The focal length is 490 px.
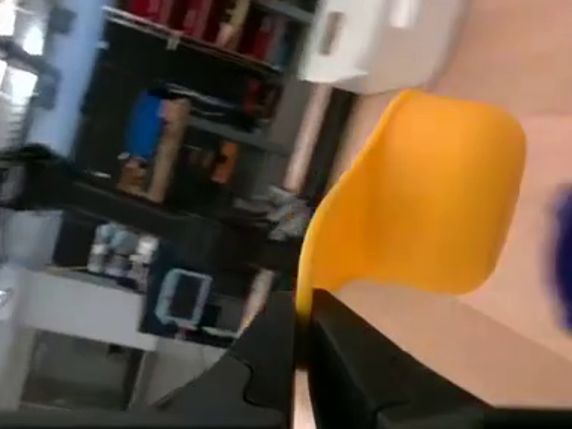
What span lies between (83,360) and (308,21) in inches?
160.64

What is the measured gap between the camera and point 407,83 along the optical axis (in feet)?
1.66

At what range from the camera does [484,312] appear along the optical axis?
0.34 metres

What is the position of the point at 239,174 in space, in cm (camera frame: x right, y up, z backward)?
(-37.2, 31.0, -381.7)

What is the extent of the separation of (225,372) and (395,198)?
0.07 m

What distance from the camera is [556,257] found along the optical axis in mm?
214

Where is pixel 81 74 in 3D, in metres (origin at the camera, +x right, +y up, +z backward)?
(-1.892, 1.299, -4.381)

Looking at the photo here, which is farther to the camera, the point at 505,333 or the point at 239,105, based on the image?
the point at 239,105

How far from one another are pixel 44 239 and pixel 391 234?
5.46m

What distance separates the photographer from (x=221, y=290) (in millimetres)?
2770

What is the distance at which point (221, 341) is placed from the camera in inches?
111.41

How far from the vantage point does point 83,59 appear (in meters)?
4.35

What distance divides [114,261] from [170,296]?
1.211 ft

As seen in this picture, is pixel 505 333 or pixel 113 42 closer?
pixel 505 333

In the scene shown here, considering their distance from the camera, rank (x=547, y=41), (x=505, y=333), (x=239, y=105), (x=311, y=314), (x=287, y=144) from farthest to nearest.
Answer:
(x=239, y=105) > (x=287, y=144) > (x=547, y=41) > (x=505, y=333) > (x=311, y=314)

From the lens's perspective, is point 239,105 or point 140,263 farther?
point 239,105

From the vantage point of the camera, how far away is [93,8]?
426.0 centimetres

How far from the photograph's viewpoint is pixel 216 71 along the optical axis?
4.46 m

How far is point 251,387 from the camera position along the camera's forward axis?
0.06 meters

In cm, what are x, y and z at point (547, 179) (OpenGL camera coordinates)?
(16.6, 2.2, -32.6)

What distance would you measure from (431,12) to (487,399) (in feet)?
1.10

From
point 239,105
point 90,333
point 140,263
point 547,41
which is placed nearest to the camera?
point 547,41

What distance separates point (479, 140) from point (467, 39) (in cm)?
37.1
